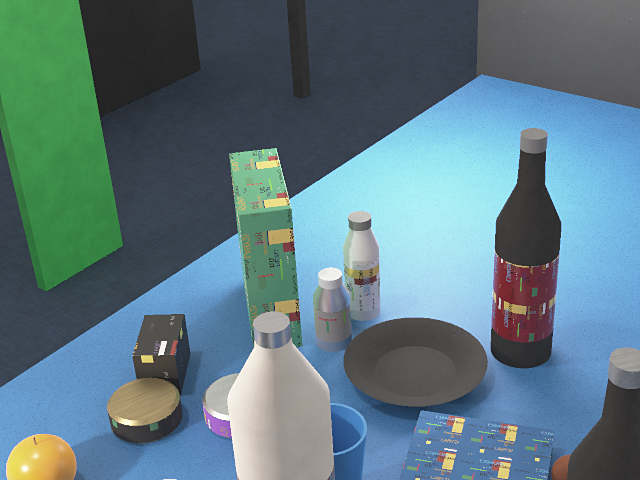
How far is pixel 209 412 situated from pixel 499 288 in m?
0.37

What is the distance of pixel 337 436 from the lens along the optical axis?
1058mm

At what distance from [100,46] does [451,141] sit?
7.920 feet

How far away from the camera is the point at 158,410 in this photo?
1160mm

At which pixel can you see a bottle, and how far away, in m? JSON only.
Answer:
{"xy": [280, 410], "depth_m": 0.826}

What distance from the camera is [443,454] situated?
1.08m

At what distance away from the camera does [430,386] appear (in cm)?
121.9

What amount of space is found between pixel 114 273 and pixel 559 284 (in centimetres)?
185.3

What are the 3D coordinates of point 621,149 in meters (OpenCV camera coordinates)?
(0.520, -0.156, 1.738)

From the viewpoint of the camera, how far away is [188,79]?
428.0 cm

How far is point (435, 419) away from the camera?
1134 millimetres

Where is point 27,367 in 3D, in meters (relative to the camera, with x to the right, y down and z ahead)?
(-0.762, 0.332, 2.623)

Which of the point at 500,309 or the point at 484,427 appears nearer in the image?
the point at 484,427

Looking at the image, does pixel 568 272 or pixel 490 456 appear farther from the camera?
pixel 568 272

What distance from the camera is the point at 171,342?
1223 millimetres

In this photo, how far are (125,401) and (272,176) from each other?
0.33 m

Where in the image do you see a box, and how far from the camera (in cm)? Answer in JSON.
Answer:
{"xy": [266, 237], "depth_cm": 121.6}

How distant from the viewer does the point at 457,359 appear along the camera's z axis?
125.6cm

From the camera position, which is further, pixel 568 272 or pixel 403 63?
pixel 403 63
